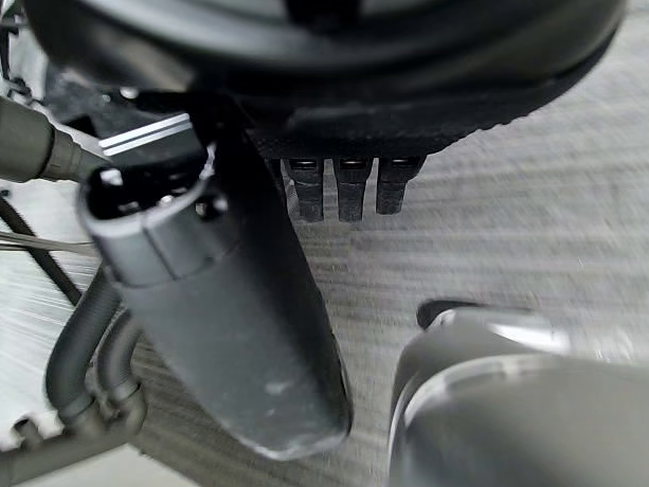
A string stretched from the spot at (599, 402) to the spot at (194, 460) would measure 914 millimeters.
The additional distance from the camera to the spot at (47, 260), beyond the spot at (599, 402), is 316 millimeters.
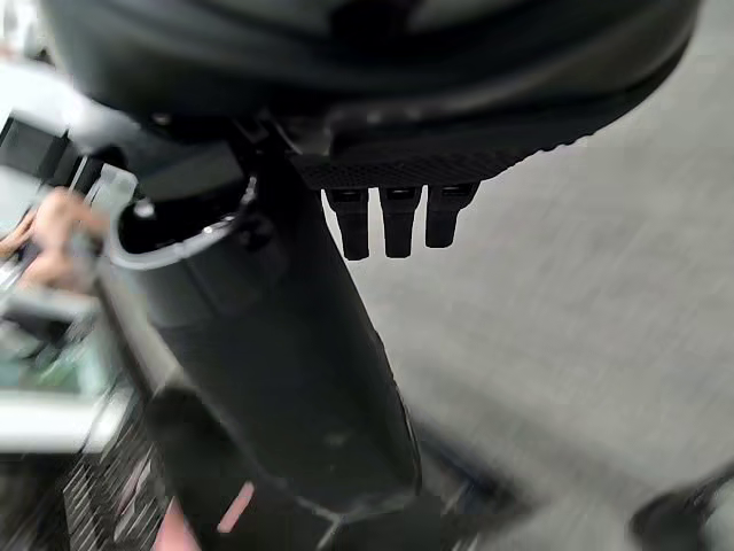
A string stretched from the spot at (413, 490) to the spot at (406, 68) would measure 112 millimeters.
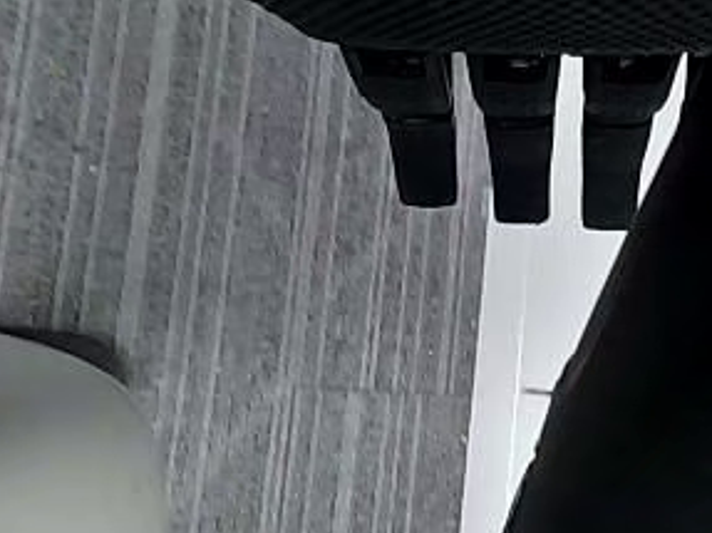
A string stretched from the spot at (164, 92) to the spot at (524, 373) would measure 362 millimeters.
